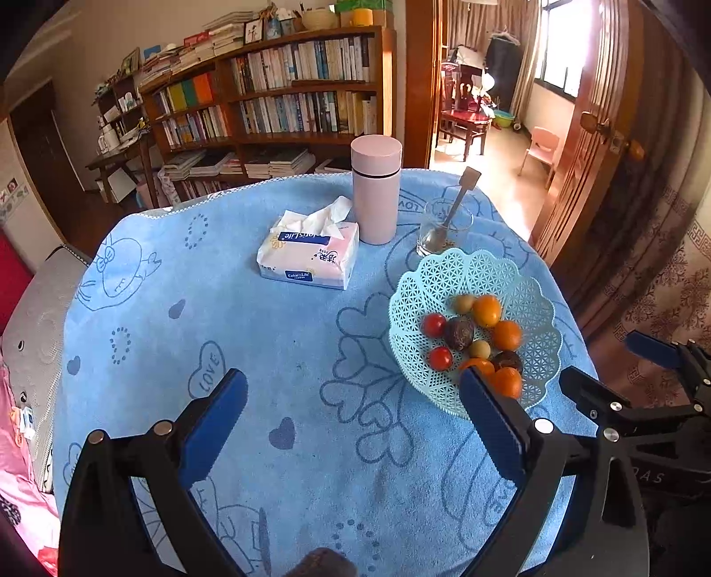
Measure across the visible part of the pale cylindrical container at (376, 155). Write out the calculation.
Real size ≈ 6.1 cm
Opposite edges: (353, 189), (399, 189)
Size in the image = 399 − 353 = 46 px
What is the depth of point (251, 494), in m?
0.220
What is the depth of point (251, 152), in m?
1.325
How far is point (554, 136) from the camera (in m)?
1.697
